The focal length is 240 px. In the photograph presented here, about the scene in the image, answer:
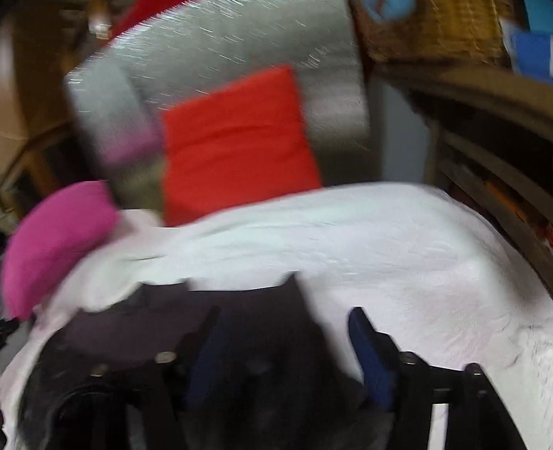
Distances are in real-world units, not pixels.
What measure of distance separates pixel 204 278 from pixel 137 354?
0.152 metres

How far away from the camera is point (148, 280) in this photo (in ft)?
1.222

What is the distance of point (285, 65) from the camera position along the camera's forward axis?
1.824 feet

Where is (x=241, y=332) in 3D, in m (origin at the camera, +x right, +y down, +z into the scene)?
(-0.036, 0.108, 0.225)

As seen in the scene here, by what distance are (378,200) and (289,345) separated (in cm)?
31.1

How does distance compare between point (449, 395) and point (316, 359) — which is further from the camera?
point (316, 359)

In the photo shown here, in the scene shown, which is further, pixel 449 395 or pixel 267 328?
pixel 267 328

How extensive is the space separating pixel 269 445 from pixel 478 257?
32.6cm

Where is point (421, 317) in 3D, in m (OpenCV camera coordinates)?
(0.152, 0.095, 0.206)

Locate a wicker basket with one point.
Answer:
[437,12]

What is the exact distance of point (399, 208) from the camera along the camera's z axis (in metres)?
0.369

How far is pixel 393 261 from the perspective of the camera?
0.282 m

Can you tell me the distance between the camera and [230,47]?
1.733 feet

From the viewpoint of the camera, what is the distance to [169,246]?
1.438 feet

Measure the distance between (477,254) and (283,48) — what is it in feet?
2.115

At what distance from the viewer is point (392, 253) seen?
0.293 meters

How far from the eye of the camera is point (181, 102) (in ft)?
2.044

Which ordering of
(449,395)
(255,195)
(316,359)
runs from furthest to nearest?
(255,195) > (316,359) > (449,395)
